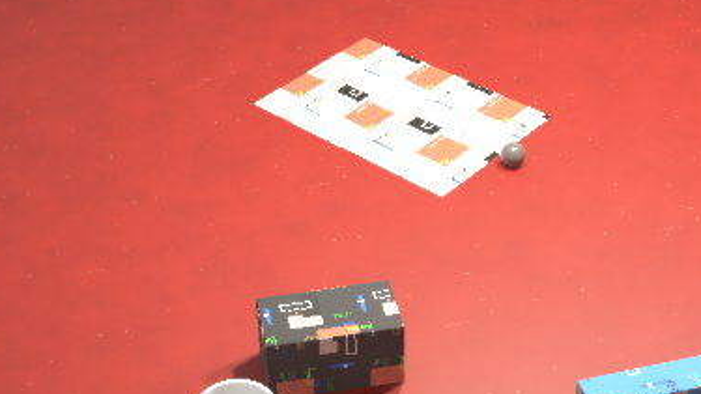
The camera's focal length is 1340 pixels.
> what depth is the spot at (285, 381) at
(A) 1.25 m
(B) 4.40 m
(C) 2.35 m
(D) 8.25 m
A
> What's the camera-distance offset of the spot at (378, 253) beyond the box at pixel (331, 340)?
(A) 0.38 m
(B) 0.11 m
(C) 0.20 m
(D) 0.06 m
C
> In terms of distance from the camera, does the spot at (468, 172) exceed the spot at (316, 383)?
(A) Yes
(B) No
A
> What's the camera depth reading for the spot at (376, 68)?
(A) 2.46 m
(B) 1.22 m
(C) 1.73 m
C
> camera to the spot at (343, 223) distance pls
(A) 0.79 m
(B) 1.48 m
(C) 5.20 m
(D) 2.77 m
B
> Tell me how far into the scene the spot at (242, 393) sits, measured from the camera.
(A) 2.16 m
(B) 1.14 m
B
